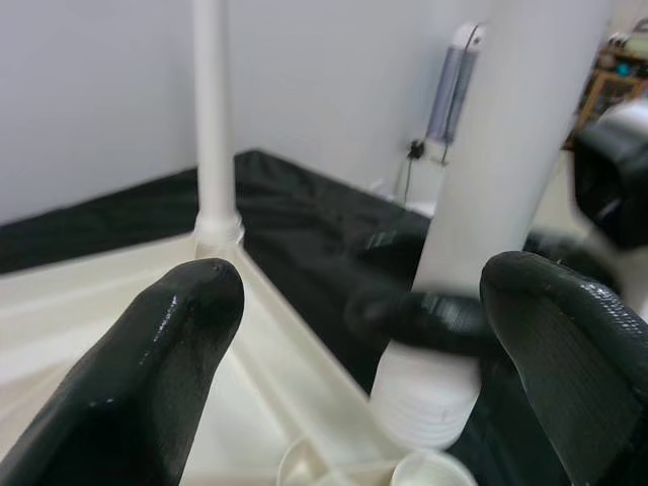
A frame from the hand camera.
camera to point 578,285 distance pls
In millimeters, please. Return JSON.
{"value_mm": 73}
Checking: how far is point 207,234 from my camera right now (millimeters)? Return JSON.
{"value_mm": 427}
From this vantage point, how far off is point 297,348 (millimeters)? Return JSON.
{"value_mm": 359}
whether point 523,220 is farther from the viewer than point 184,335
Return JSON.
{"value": true}
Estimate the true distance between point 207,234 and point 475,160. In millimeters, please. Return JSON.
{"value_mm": 335}
